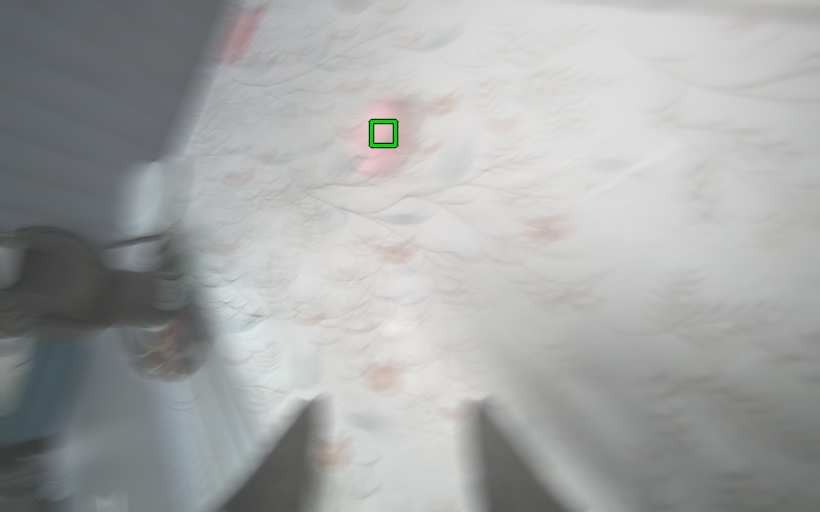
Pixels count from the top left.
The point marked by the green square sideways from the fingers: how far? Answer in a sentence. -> Laterally, the point marked by the green square lies away from the gripper tips by 0.6 cm to the left.
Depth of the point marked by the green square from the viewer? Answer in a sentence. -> From the viewpoint of this photo, the point marked by the green square is 18.6 cm away.
